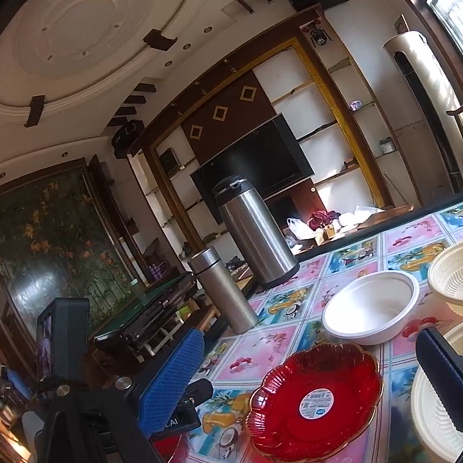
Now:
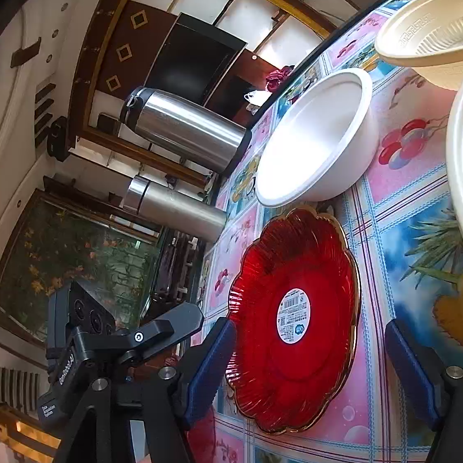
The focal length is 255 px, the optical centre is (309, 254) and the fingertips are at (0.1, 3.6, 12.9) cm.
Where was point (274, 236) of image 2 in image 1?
[320, 354]
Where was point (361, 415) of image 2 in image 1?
[357, 462]
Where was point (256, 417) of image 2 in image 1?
[273, 455]
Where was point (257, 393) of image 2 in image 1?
[271, 443]
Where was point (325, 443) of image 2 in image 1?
out of view
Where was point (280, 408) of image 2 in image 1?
[285, 456]
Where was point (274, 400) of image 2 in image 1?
[281, 449]
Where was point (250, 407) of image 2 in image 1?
[266, 448]
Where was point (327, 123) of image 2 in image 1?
[377, 299]
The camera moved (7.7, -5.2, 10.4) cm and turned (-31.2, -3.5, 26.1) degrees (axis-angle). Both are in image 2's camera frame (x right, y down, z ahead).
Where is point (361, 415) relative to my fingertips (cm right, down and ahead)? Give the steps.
Match in image 1: (357, 462)
Lens distortion: too large to triangulate
Depth ≈ 11.7 cm
Right of the camera ≈ 2.9 cm
Down from the camera ≈ 8.8 cm
From the fingertips = (right, down, depth) - fingertips = (2.9, 8.8, 11.7) - (0.1, 3.6, 12.9) = (2.8, 5.2, -1.2) cm
Between the fingers? no
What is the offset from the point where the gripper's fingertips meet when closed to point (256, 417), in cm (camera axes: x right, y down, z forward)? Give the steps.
Match in image 1: (273, 455)
Lens distortion: too large to triangulate
Depth ≈ 14.7 cm
Right of the camera ≈ -3.6 cm
Down from the camera ≈ 11.3 cm
From the fingertips = (right, down, depth) - fingertips = (-3.6, 11.3, 14.7) - (0.1, 3.6, 12.9) = (-3.7, 7.7, 1.8) cm
Between the fingers? no
